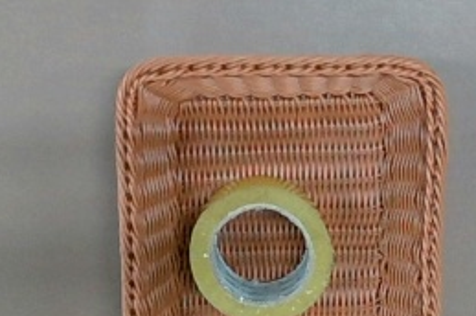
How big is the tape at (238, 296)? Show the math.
Physical size: about 11.3 cm
Opposite edges: (209, 202), (312, 304)
Size in pixels = sqrt((312 - 209)^2 + (304 - 202)^2) = 145 px
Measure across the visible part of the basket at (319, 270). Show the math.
Physical size: about 24.1 cm
Opposite edges: (124, 270), (440, 270)
Size in pixels = 440 - 124 = 316 px
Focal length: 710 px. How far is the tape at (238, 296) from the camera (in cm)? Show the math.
Depth = focal length * physical size / size in pixels = 710 * 11.3 / 145 = 55.3 cm
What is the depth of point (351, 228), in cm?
59.5
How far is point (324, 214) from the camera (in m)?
0.594
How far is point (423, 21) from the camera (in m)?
0.575
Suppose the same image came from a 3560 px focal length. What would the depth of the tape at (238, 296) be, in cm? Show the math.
Depth = focal length * physical size / size in pixels = 3560 * 11.3 / 145 = 277.4 cm
